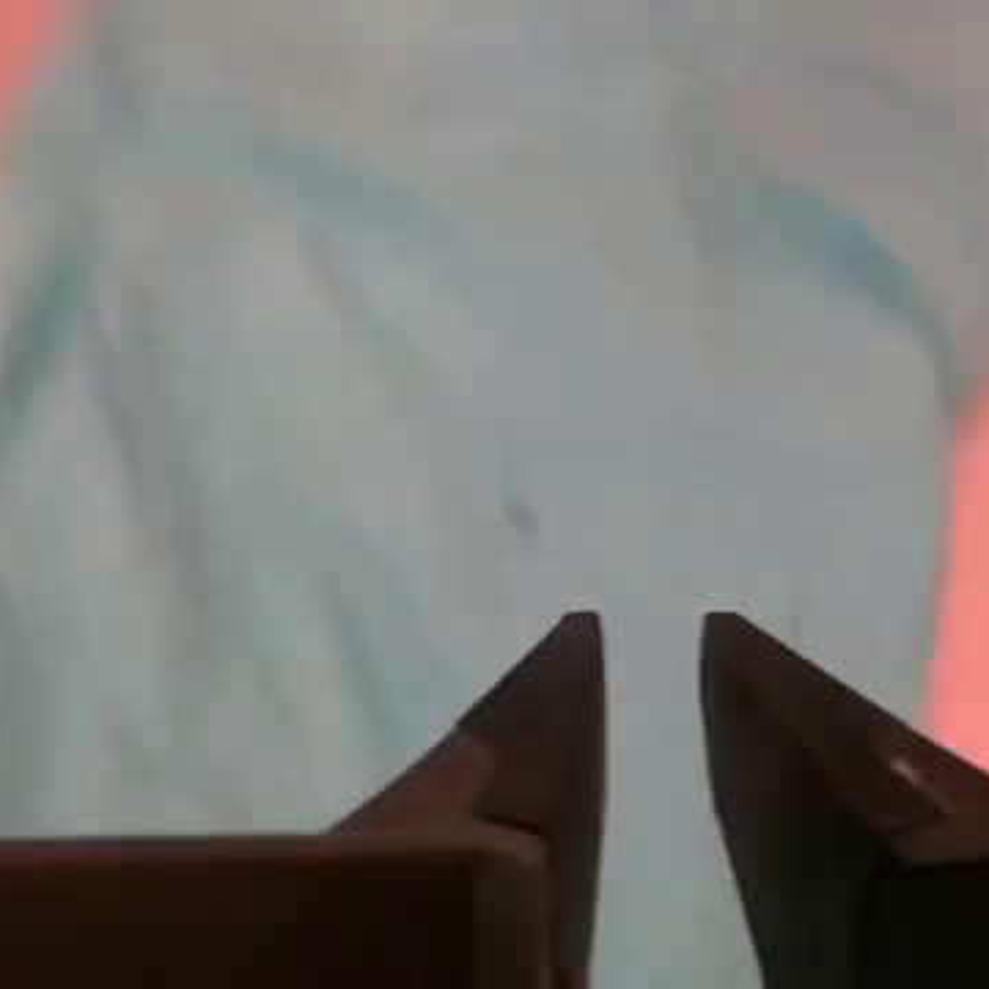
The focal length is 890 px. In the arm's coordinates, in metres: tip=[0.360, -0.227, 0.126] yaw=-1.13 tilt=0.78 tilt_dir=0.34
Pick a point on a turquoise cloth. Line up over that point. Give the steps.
Turquoise cloth: pixel (465, 314)
Where the gripper would land: (564, 782)
Gap right in the image ≈ -0.030 m
Gap up in the image ≈ 0.134 m
Image right, in the arm's axes = (cos(yaw), sin(yaw)) = (cos(-1.13), sin(-1.13)) = (0.427, -0.904)
Image up, in the arm's axes = (-sin(yaw), cos(yaw)) = (0.904, 0.427)
Move = gap right × image right + gap up × image up = -0.030 × (0.427, -0.904) + 0.134 × (0.904, 0.427) = (0.108, 0.084) m
New position = tip + move = (0.360, -0.227) + (0.108, 0.084) = (0.468, -0.143) m
Length of the move = √(0.108² + 0.084²) = 0.137 m
Lined up before moving (within 0.02 m)? 0.137 ≥ 0.02, so no
